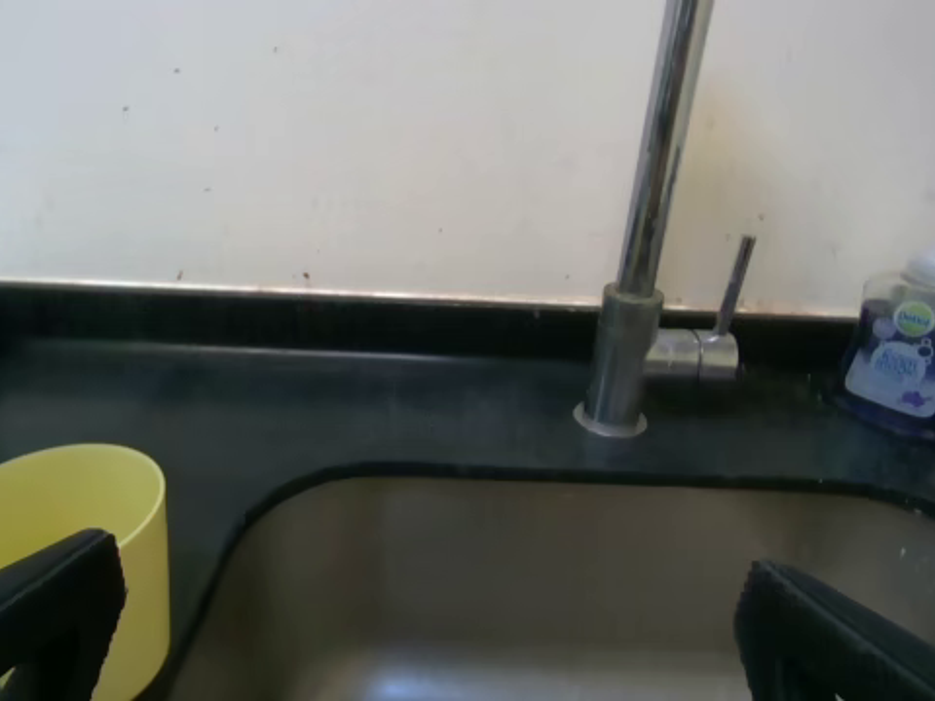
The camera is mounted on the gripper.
1. how far left or right do the fingers have to go to be in line with the faucet at pixel <649, 234>
[centimeters]
right: 12.0 centimetres
2. sideways offset the soap bottle at pixel <916, 351> vs gripper
[centimeters]
right: 31.2 centimetres
3. what is distance of the faucet at pixel <649, 234> to the camera
[centimeters]
36.4 centimetres
4. How much reach is still needed along the approach axis to get level with the soap bottle at pixel <916, 351> in centimeters?
29.7 centimetres
